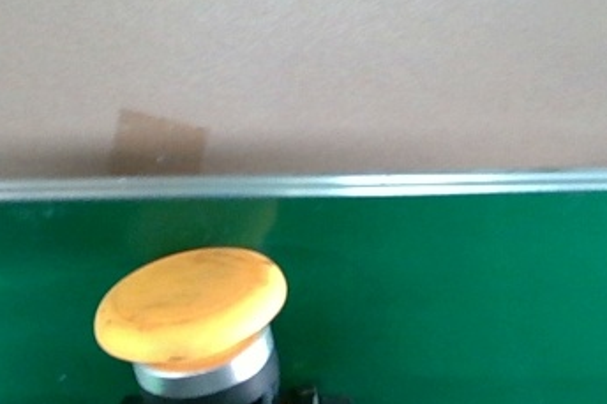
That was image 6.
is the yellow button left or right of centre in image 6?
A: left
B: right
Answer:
A
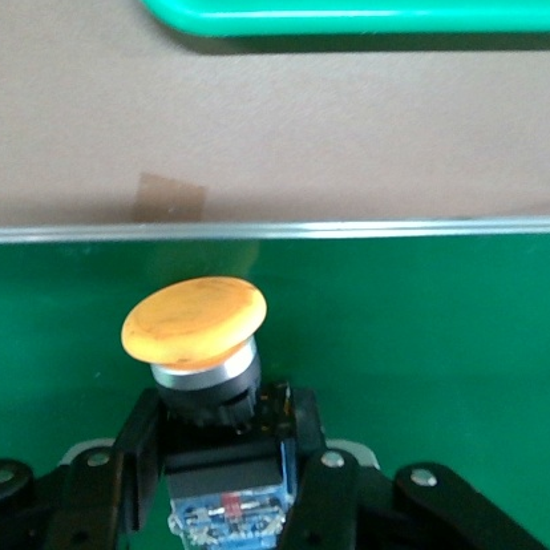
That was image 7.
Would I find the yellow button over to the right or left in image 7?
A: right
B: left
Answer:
B
